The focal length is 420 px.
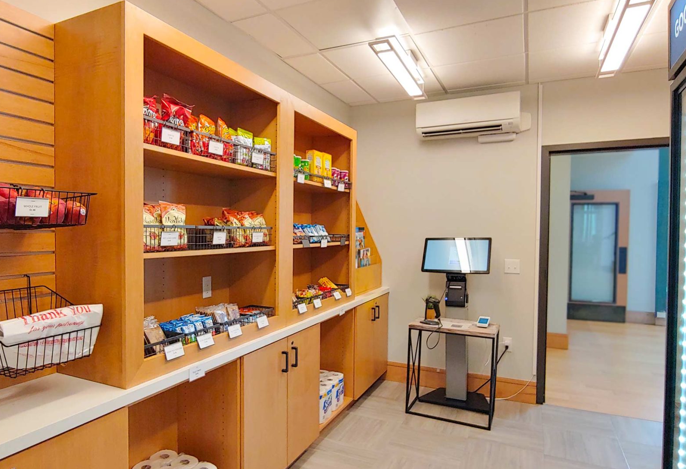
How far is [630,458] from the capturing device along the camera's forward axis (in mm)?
2808

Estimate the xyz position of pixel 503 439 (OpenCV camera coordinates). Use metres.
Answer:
(1.18, 1.51, 3.05)

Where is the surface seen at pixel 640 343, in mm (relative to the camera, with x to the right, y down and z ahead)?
(4148, 1517, 5802)

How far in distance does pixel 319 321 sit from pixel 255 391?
2.39 ft

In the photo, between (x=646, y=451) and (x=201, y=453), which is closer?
(x=201, y=453)

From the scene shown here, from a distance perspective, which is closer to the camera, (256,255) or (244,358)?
(244,358)

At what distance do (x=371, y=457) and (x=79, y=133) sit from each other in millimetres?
2532

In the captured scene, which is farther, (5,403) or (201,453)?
(201,453)

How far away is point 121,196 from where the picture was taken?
1.52 m

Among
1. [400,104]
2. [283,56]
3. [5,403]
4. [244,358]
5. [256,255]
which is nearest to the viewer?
[5,403]

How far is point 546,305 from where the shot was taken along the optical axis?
12.1 ft

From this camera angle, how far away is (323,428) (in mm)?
2971

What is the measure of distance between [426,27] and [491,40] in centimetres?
51

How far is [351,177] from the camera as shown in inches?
135

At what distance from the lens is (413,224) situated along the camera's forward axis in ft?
13.6

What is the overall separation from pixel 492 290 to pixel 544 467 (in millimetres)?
1532

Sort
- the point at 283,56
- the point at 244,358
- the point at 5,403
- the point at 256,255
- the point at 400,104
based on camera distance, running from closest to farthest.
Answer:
the point at 5,403 → the point at 244,358 → the point at 256,255 → the point at 283,56 → the point at 400,104

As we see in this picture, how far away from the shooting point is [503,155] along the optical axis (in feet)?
12.5

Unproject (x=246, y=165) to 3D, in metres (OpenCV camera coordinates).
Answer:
(-0.52, -0.37, 2.23)

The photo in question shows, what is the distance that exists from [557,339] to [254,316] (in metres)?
4.63

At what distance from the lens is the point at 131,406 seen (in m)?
2.11

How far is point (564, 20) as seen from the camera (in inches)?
101

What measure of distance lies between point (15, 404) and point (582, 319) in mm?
8022
